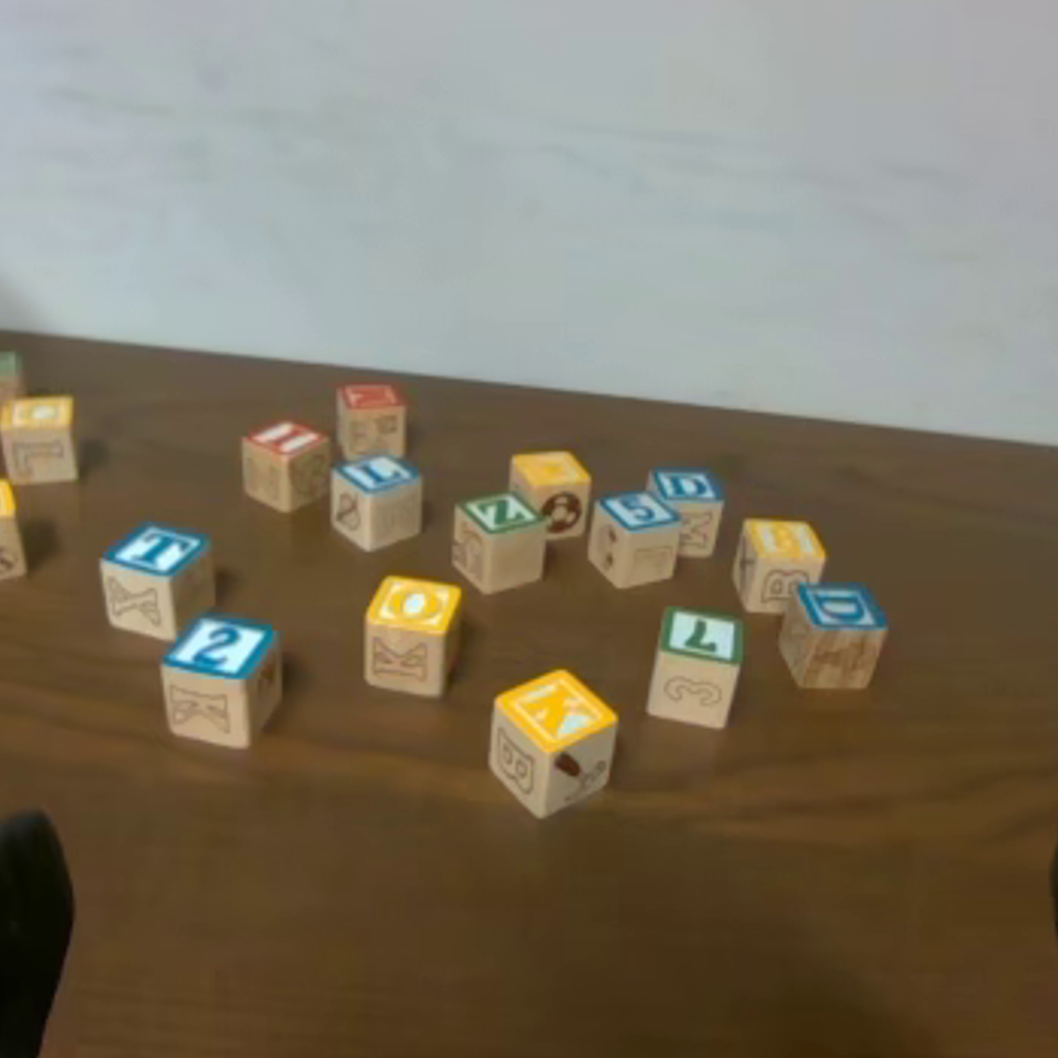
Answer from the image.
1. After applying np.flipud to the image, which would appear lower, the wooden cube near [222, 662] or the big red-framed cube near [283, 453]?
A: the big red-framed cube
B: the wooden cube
A
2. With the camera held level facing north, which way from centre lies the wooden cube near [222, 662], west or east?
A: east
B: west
B
